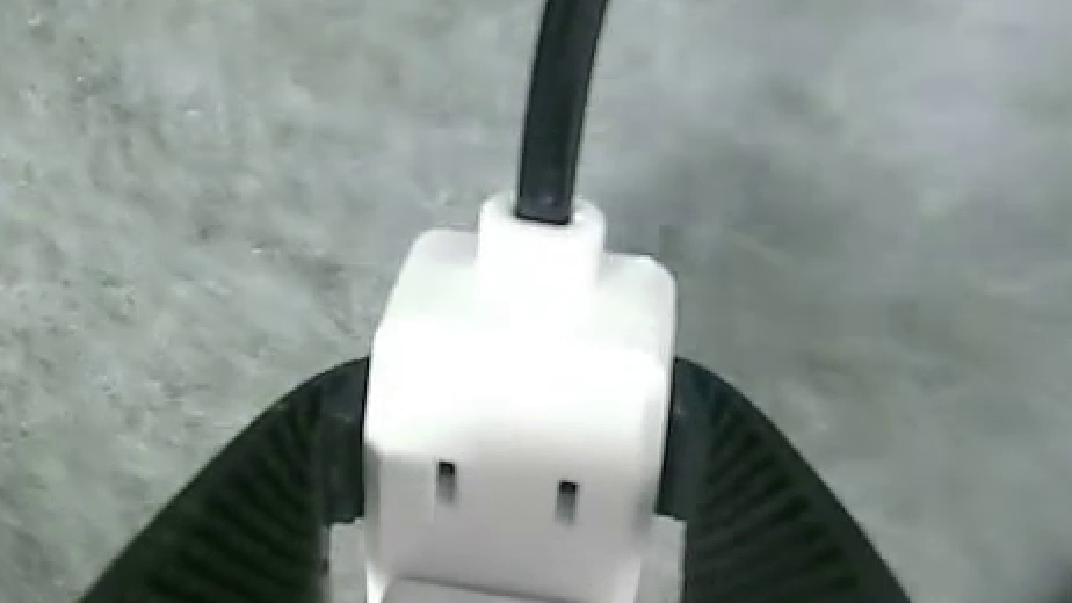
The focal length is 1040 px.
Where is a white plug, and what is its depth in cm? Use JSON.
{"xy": [518, 376], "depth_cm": 11.0}
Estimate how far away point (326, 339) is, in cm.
16.9
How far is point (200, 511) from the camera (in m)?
0.10
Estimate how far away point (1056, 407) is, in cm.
16.8
